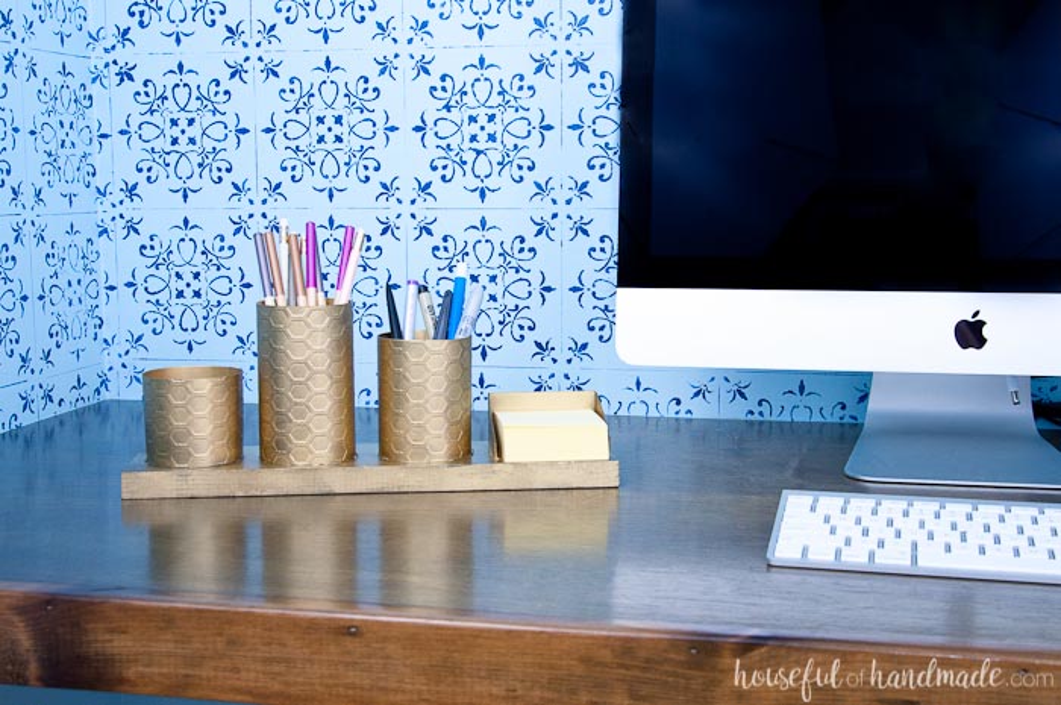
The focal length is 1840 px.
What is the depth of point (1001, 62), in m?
1.175
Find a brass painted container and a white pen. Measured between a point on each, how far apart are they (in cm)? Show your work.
Brass painted container: at (305, 385), depth ≈ 116.2 cm
White pen: at (285, 261), depth ≈ 119.1 cm
Gap in the image plane ≈ 8.1 cm
Depth gap = 119.1 − 116.2 = 2.9 cm
Distance = √(gap in the image plane² + depth gap²) = √(8.1² + 2.9²) = 8.6 cm
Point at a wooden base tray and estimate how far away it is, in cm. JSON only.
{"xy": [363, 479], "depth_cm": 116.1}
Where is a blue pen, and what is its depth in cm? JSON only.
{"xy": [458, 299], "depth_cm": 119.4}
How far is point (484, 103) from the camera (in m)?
1.423
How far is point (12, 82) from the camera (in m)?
1.364
